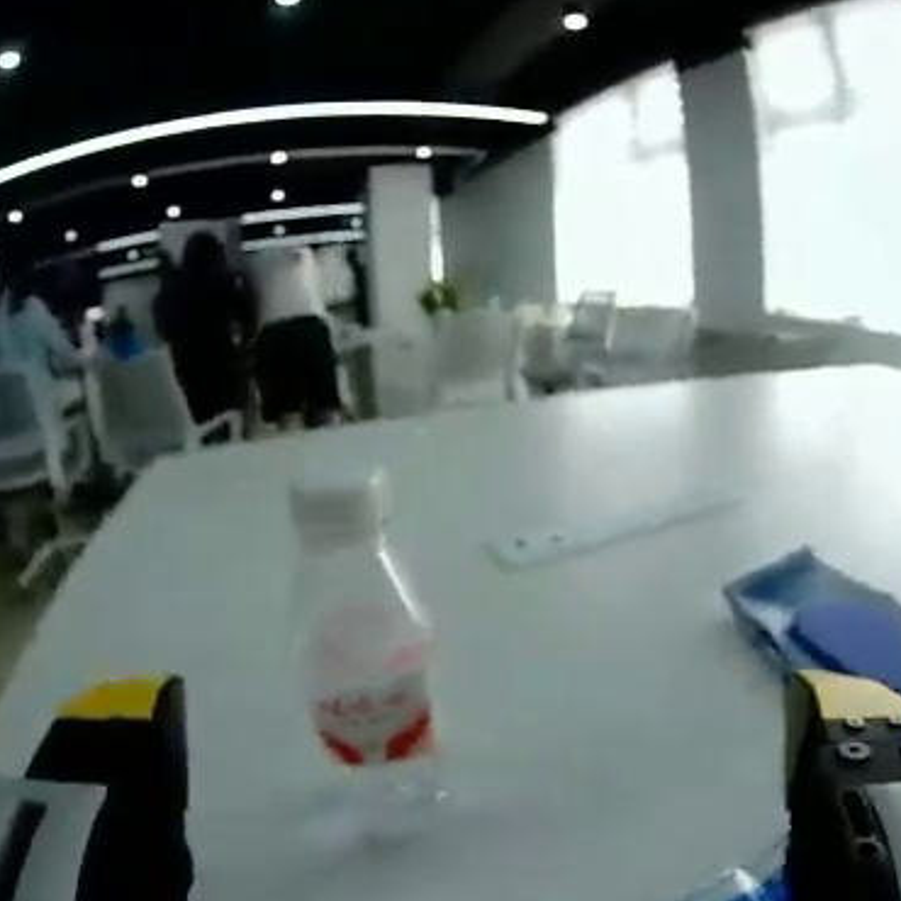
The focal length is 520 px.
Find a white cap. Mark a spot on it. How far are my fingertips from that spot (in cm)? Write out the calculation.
Where the fingertips would meet: pixel (470, 662), depth ≈ 12.4 cm
White cap: pixel (339, 500), depth ≈ 15.8 cm
Ahead = object depth − fingertip depth = 15.8 − 12.4 = 3.4 cm
Right of the fingertips ≈ -4.2 cm
Down from the fingertips ≈ -3.9 cm
Distance = √(ahead² + right² + down²) = √(3.4² + (-4.2)² + (-3.9)²) = 6.7 cm
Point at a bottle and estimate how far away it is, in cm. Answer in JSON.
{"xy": [359, 639], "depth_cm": 16.4}
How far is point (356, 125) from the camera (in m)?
4.14
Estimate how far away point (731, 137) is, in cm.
233.8
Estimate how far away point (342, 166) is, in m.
4.97
